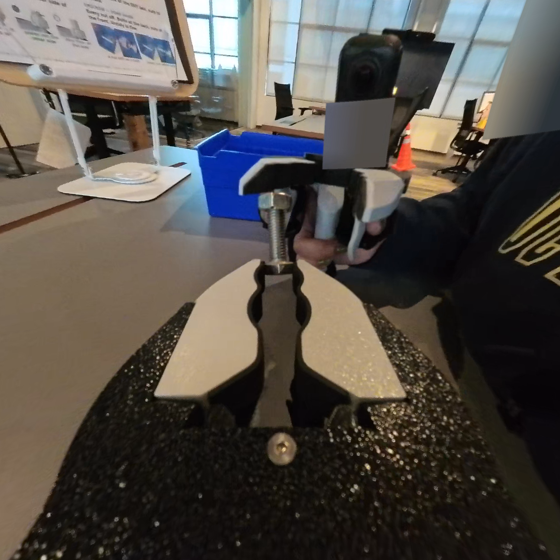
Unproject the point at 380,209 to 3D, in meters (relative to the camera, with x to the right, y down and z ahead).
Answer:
(0.048, -0.034, 0.117)

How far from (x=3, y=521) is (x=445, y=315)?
1.176 feet

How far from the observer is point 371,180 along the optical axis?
4.85 inches

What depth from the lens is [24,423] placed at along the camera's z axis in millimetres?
147

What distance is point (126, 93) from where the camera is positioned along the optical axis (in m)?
0.409

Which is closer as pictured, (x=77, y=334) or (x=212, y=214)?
(x=77, y=334)

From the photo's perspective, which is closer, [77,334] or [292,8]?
[77,334]

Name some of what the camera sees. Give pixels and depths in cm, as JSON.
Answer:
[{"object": "hex nut", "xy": [274, 203], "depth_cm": 11.9}, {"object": "white stand", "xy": [124, 181], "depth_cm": 46.8}, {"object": "silver bolt", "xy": [277, 232], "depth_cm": 12.3}, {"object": "blue bin", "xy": [224, 189], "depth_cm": 36.8}, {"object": "grey table", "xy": [115, 272], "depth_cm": 26.7}]

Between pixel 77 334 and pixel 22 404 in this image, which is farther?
pixel 77 334

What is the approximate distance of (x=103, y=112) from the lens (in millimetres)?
2297

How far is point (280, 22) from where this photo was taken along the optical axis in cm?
497.7

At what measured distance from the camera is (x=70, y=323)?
207 mm

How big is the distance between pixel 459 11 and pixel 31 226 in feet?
23.324

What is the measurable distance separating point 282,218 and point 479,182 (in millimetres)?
304

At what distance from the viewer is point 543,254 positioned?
0.584ft

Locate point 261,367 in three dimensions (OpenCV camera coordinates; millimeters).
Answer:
(-6, 27, 75)

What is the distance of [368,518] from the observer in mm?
41

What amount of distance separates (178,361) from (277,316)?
171 millimetres
